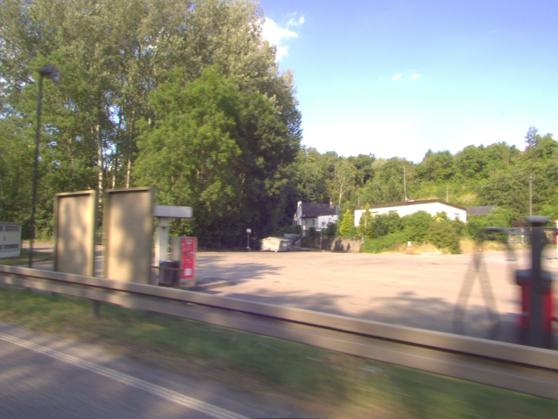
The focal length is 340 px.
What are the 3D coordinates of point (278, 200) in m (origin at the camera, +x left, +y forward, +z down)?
(0.02, 35.14, -0.90)

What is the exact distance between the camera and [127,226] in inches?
253

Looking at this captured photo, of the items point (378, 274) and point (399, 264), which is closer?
point (378, 274)

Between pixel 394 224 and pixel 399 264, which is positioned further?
pixel 394 224

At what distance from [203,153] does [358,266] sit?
1738 cm

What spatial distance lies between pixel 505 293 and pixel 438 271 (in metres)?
6.41

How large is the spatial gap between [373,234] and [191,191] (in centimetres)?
2831

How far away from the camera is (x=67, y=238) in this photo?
725cm

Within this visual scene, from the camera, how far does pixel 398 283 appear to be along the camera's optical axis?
13162mm

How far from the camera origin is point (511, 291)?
38.1 feet

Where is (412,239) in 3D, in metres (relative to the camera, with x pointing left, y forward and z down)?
(-17.65, 44.79, 3.82)

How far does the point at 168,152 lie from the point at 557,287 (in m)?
23.7

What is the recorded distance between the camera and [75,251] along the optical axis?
708 centimetres

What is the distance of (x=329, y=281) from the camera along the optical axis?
1322 centimetres

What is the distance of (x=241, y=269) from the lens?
55.1 feet

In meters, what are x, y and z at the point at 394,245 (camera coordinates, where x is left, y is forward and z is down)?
(-14.47, 42.65, 4.41)

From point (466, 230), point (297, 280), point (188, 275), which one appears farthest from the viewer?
point (466, 230)

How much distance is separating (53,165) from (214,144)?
13.4 m

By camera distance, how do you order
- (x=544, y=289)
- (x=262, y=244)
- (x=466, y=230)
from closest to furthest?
1. (x=544, y=289)
2. (x=262, y=244)
3. (x=466, y=230)

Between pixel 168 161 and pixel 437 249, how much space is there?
87.9ft

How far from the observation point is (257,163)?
104 ft

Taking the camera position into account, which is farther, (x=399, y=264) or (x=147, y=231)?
(x=399, y=264)

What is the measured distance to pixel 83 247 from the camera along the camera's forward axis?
22.9 ft
